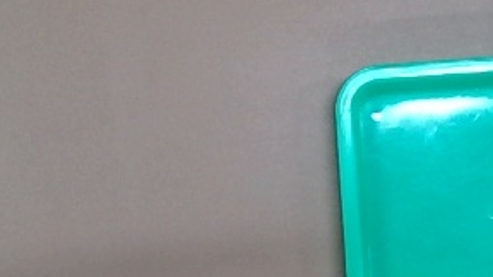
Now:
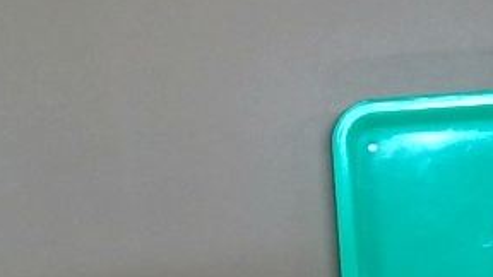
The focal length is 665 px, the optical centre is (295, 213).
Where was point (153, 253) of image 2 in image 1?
[150, 225]
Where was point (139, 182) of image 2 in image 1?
[135, 151]
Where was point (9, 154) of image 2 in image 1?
[0, 123]
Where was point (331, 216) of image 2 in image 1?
[334, 187]
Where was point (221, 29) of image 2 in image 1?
out of view
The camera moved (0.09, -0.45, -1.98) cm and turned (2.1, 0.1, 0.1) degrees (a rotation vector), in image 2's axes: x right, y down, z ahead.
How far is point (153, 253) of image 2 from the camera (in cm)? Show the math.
Match in image 1: (150, 225)
Lens distortion: small
Corrected for the turn = (150, 225) rotated by (-2.1, -0.1, -0.1) degrees = (149, 250)
Disparity in x = 149 − 153 = -4 px, too small to triangulate
Depth by eye ≈ 61.9 cm
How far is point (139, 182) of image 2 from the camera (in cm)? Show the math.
Match in image 1: (135, 151)
Lens distortion: small
Corrected for the turn = (135, 151) rotated by (-2.1, -0.1, -0.1) degrees = (134, 176)
Disparity in y = 176 − 182 = -6 px, too small to triangulate
Depth by eye ≈ 61.5 cm
